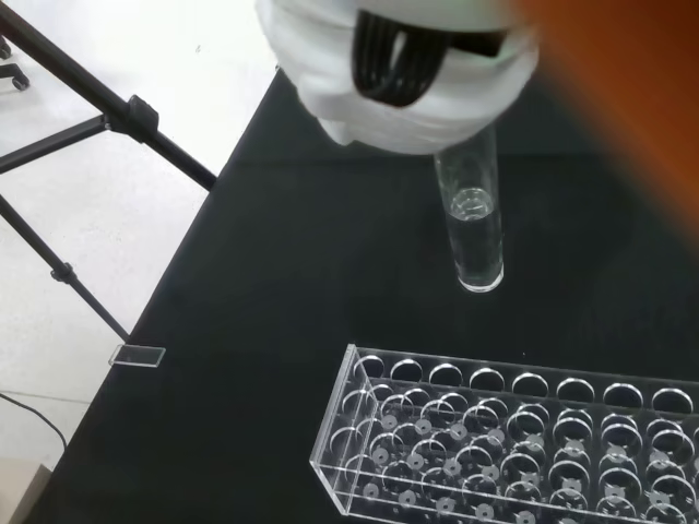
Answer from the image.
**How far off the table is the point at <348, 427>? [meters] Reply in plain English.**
Its height is 0.051 m.

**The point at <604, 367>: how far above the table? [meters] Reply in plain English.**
It's 0.000 m up.

